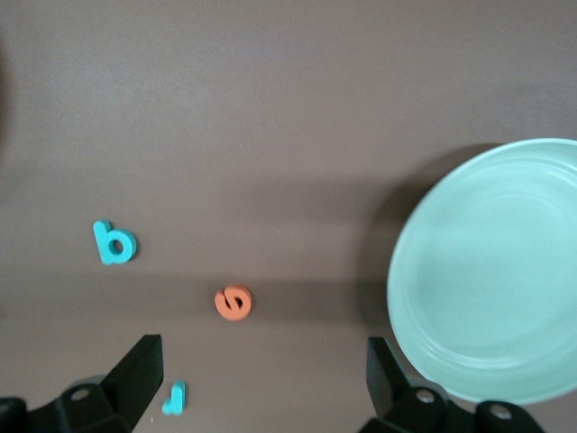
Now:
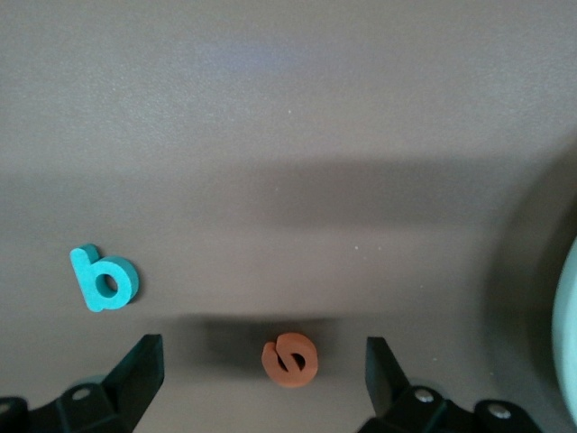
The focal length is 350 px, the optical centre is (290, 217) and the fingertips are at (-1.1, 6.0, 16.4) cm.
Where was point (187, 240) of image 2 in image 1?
[171, 221]
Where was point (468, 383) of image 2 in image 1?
[346, 322]
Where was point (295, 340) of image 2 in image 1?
[237, 289]
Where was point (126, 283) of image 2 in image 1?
[129, 247]
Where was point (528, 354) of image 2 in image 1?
[383, 306]
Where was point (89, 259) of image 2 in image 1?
[106, 229]
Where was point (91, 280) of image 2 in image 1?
[105, 243]
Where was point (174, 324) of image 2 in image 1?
[158, 276]
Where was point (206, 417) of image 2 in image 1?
[175, 340]
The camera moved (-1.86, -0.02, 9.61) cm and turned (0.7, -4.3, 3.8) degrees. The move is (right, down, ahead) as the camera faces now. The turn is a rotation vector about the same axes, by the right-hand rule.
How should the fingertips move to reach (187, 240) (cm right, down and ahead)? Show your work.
Match in image 1: (171, 221)
Lens distortion: small
With the camera's turn undone = (171, 221) rotated by (-0.7, 4.3, -3.8) degrees = (200, 232)
Parallax in x = 200 - 187 = 13 px
Pixels from centre = 200 - 290 = -90 px
Depth = (focal length · move right - pixels from centre · move ahead) / parallax = (350 · (-1.86) - (-90) · 9.61) / 13 = (-651 - (-864.9)) / 13 = 213.9 / 13 = 16.5 cm
Right of the camera = (x - centre x) · depth / focal length = (187 - 290) · 16.5 / 350 = -4.9 cm
Down from the camera = (y - centre y) · depth / focal length = (240 - 217) · 16.5 / 350 = 1.1 cm
Offset = (right, down, depth) - fingertips = (-4.9, 1.1, 16.5) - (-1.1, 6.0, 16.4) = (-3.8, -4.9, 0.1) cm
Would closing now pinch that exact spot? no
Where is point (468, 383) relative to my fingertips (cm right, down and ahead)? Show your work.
Match in image 1: (346, 322)
Lens distortion: small
With the camera's turn undone = (346, 322) rotated by (-0.7, 4.3, -3.8) degrees = (381, 323)
Parallax in x = 381 - 468 = -87 px
Pixels from centre = 381 - 290 = 91 px
Depth = (focal length · move right - pixels from centre · move ahead) / parallax = (350 · (-1.86) - 91 · 9.61) / (-87) = (-651 - 874.51) / (-87) = -1525.51 / (-87) = 17.5 cm
Right of the camera = (x - centre x) · depth / focal length = (468 - 290) · 17.5 / 350 = 8.9 cm
Down from the camera = (y - centre y) · depth / focal length = (383 - 217) · 17.5 / 350 = 8.3 cm
Offset = (right, down, depth) - fingertips = (8.9, 8.3, 17.5) - (-1.1, 6.0, 16.4) = (10.0, 2.3, 1.1) cm
Would closing now pinch that exact spot? no
